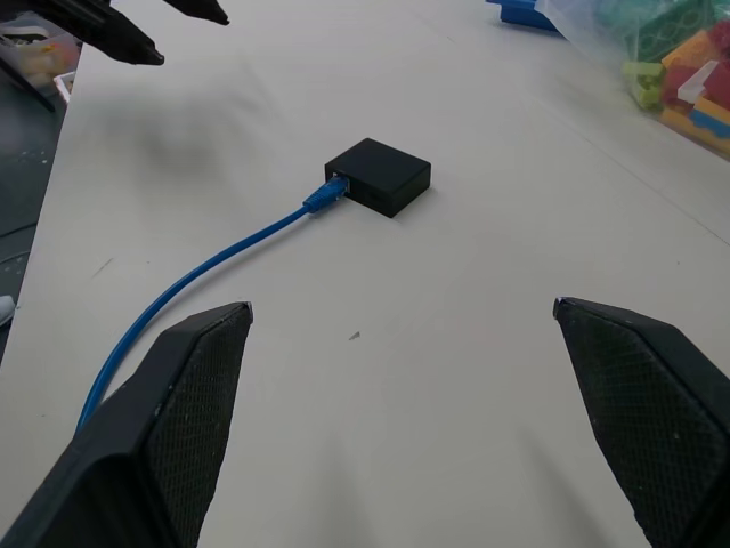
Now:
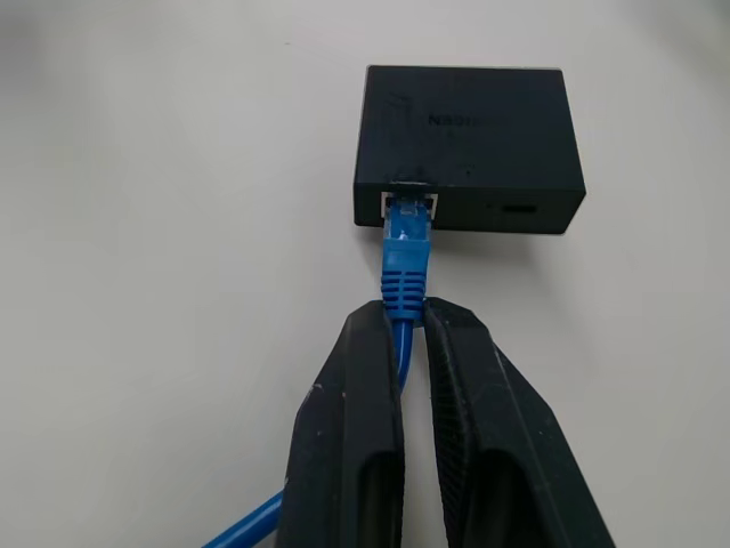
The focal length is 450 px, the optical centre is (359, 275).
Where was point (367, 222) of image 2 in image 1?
[365, 200]
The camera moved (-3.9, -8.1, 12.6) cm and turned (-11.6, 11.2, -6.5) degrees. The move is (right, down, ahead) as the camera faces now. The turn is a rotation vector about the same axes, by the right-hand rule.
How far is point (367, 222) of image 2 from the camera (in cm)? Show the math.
Match in image 1: (365, 200)
Lens distortion: small
With the camera's turn undone = (365, 200) rotated by (11.6, -11.2, 6.5) degrees = (288, 96)
Disparity in y = 96 - 222 = -126 px
Pixels from centre = 96 - 275 = -179 px
Depth = (focal length × move down - pixels from centre × move ahead) / disparity = (450 × (-8.1) - (-179) × 12.6) / (-126) = (-3645 - (-2255.4)) / (-126) = -1389.6 / (-126) = 11.0 cm
